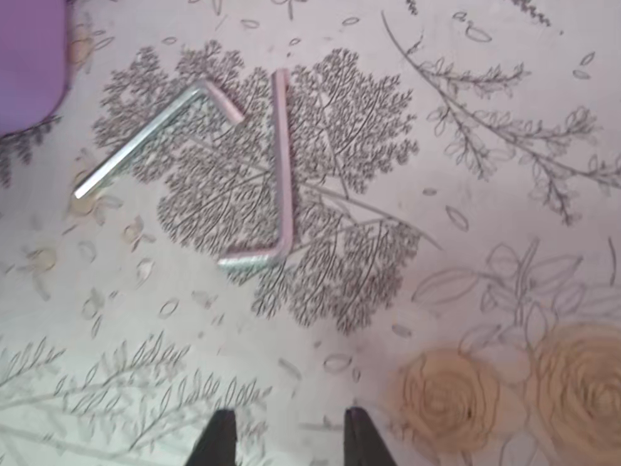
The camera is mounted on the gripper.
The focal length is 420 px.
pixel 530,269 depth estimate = 5.2 in.
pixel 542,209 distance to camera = 5.3 in.
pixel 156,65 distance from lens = 6.2 in.
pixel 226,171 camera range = 5.9 in.
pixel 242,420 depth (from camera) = 5.5 in.
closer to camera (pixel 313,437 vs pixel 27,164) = Pixel 313,437.
